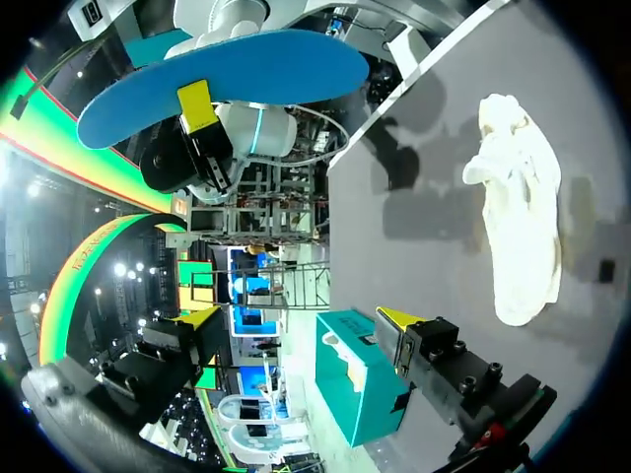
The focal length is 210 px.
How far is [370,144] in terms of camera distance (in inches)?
23.69

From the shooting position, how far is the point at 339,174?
0.863 metres

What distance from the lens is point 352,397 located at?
1.749 feet

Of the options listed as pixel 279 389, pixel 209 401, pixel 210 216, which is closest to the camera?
pixel 210 216

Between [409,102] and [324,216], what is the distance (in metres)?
2.541

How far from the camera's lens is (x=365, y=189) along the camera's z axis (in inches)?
25.40

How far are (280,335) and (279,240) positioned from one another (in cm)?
490.9

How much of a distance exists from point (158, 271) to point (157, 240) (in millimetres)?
986

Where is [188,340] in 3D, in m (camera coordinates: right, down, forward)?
(-0.044, 0.039, 0.061)

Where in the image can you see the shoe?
(522, 226)

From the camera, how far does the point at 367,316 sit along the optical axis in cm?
60.5

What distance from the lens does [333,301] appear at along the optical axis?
0.899 metres

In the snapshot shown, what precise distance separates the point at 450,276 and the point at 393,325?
1.051 feet

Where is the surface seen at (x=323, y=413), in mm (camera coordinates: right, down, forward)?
(314, 3667, 3136)

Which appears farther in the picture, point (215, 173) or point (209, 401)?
point (209, 401)

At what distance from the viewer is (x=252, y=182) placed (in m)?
2.236

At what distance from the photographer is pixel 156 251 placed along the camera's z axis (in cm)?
525.7

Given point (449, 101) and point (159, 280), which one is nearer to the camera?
point (449, 101)
